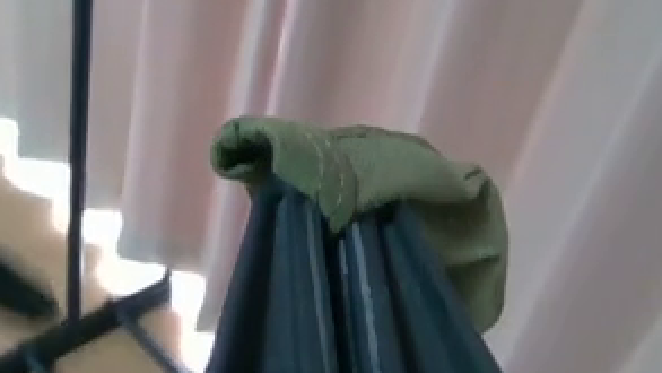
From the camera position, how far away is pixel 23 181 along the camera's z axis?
1.315 metres

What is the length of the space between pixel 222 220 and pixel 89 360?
294 millimetres

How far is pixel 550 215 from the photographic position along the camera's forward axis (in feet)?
2.405

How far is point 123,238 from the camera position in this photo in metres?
1.105

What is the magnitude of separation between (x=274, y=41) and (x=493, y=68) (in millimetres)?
266

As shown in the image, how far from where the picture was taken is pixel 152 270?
111.6 centimetres

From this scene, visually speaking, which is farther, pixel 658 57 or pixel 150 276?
pixel 150 276

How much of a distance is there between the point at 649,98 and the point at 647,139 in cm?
3.6

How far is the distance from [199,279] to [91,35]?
1.254 feet

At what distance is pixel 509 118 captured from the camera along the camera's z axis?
2.267ft

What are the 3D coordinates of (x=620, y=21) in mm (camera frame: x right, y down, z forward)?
(232, -133, 618)

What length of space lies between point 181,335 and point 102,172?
28.8 centimetres

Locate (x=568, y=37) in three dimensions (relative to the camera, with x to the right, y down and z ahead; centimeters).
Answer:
(19.4, -12.2, 62.7)

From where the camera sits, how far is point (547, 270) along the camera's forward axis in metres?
0.757

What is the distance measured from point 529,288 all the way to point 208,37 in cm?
44.8

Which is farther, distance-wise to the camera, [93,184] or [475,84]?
[93,184]

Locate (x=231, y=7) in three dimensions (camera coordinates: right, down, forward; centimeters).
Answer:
(-11.2, -19.8, 82.1)

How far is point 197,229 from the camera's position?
1019 mm

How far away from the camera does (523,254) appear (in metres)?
0.767

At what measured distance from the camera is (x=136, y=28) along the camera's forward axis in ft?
3.214
